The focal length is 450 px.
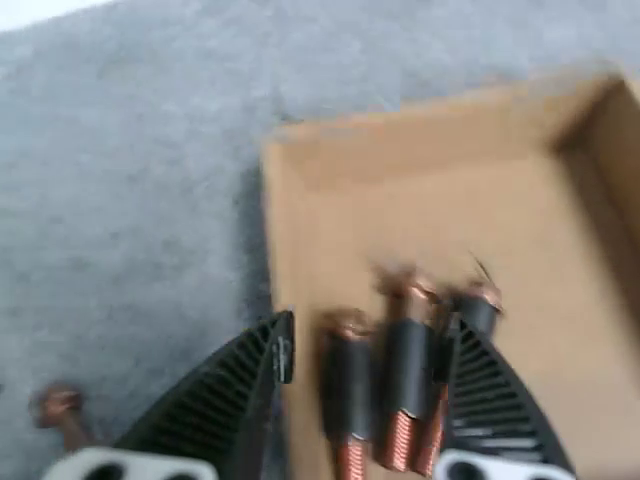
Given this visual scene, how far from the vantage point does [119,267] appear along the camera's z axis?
0.218 metres

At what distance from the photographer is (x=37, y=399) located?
19.2 cm

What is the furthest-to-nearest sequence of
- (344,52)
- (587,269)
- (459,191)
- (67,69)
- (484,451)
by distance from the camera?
(67,69), (344,52), (459,191), (587,269), (484,451)

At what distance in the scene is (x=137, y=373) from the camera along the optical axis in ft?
0.632

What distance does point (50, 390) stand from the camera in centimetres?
18.1

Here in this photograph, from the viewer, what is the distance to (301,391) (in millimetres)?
147

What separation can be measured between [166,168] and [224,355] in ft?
0.544

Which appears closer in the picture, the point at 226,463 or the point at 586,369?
the point at 226,463

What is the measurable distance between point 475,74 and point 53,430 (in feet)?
0.864

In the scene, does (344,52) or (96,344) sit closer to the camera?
(96,344)

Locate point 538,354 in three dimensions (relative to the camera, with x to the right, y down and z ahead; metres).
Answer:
(0.080, 0.044, 0.176)

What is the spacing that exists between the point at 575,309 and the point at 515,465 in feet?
0.427

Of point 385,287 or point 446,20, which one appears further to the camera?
point 446,20

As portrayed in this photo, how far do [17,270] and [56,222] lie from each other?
3.0 centimetres

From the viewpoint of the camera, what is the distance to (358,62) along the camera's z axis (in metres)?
0.261

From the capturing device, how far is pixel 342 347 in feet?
0.559

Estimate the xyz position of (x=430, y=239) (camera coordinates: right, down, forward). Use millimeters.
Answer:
(44, 0, 203)

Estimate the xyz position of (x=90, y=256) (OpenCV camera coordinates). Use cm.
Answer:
(-11.9, 0.8, 22.3)

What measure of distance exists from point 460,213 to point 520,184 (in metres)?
0.032

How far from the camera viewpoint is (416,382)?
163mm

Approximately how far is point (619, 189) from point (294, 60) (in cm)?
18.5

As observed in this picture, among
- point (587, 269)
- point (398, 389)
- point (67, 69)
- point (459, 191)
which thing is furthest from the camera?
point (67, 69)

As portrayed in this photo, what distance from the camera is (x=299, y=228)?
204mm
